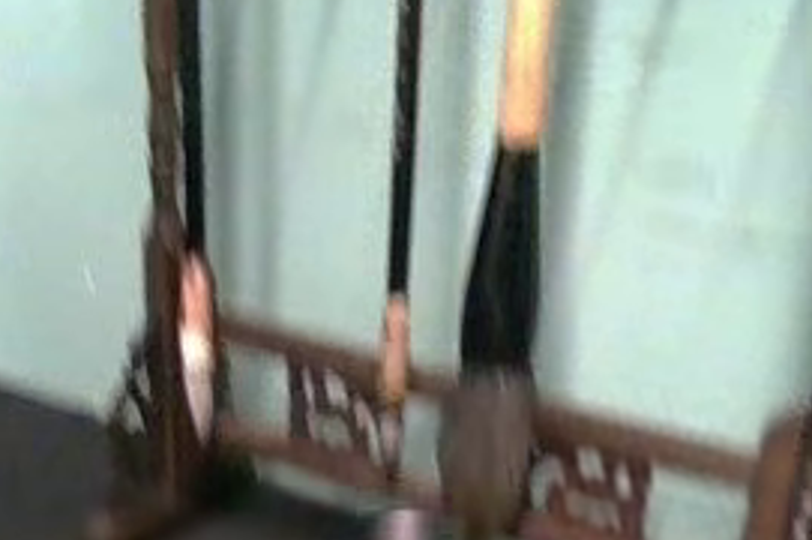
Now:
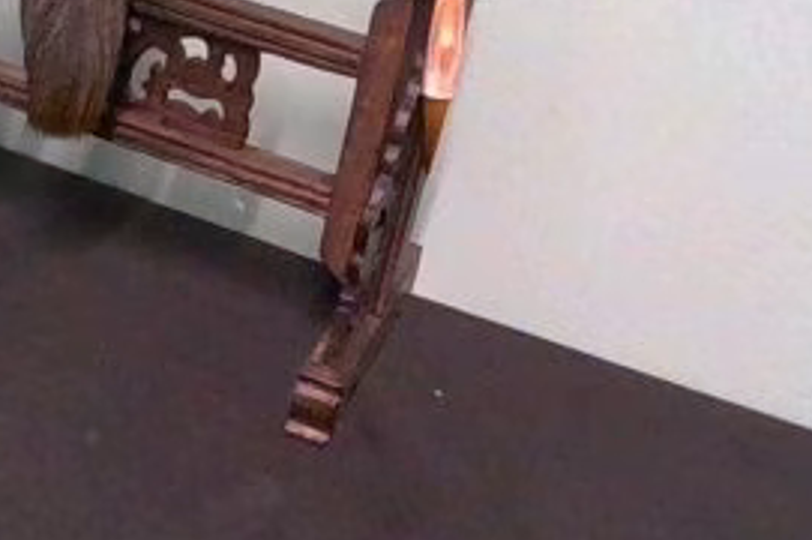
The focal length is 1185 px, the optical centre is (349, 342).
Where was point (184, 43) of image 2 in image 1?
[580, 463]
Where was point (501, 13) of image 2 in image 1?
out of view
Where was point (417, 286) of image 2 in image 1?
out of view
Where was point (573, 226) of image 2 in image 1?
out of view
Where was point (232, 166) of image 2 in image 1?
out of view
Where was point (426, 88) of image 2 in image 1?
out of view
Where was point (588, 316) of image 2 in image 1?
out of view
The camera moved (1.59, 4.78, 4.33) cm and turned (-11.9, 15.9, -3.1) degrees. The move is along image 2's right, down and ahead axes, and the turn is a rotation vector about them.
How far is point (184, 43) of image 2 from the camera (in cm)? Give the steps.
Match in image 1: (580, 463)
Lens distortion: small
With the camera's turn undone = (580, 463) rotated by (11.9, -15.9, 3.1) degrees = (247, 218)
Disparity in y = 218 − 43 = 175 px
Pixels from centre = 218 − 342 = -124 px
Depth = (focal length × move down − pixels from centre × move ahead) / disparity = (1185 × 4.78 − (-124) × 4.33) / 175 = (5664.3 − (-536.92)) / 175 = 6201.22 / 175 = 35.4 cm
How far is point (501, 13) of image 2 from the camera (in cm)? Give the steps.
Match in image 1: out of view, so can't triangulate
Estimated depth ≈ 37.2 cm
